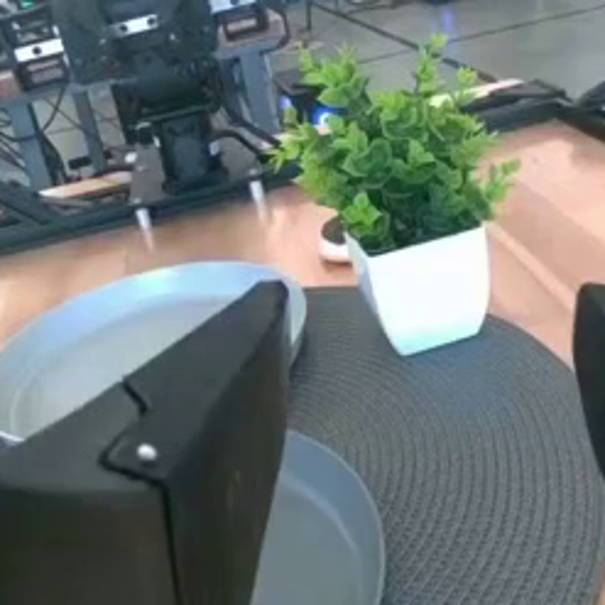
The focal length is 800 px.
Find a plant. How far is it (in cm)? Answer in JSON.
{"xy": [398, 153], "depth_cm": 39.3}
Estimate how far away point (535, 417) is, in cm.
37.0
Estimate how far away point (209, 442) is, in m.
0.073
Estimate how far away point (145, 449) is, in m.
0.064
